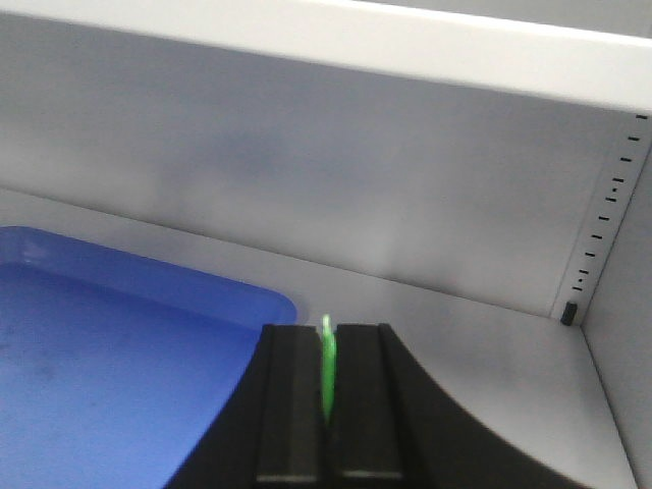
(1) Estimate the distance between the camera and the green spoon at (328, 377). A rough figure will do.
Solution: 4 inches
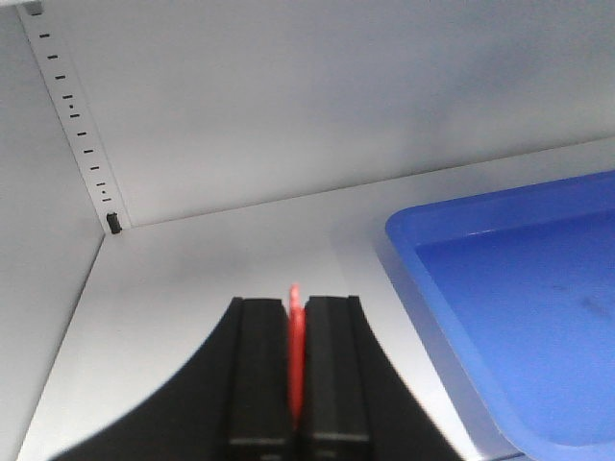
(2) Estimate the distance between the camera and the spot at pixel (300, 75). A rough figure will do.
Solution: 20 inches
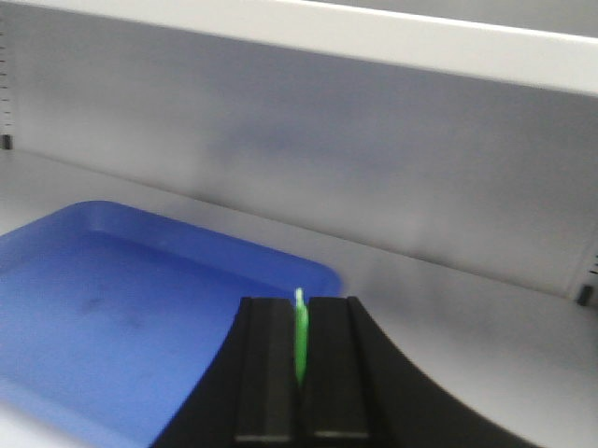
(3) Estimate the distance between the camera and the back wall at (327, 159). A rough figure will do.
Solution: 24 inches
